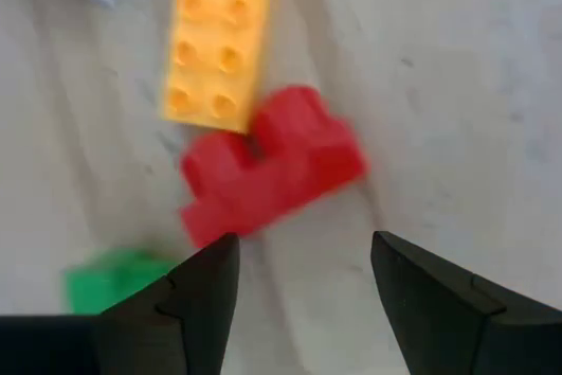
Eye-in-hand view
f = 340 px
Input: Which way — right or left — should the gripper move to back off from the red brick at x=270, y=163?
Output: right
Input: Seen in this image, does the yellow brick at x=215, y=58 lie left or right of the gripper?
Output: left
Input: Will the fingertips go beyond the red brick at x=270, y=163 if the gripper is pushed forward 0.03 meters? (Y/N)
Output: Y
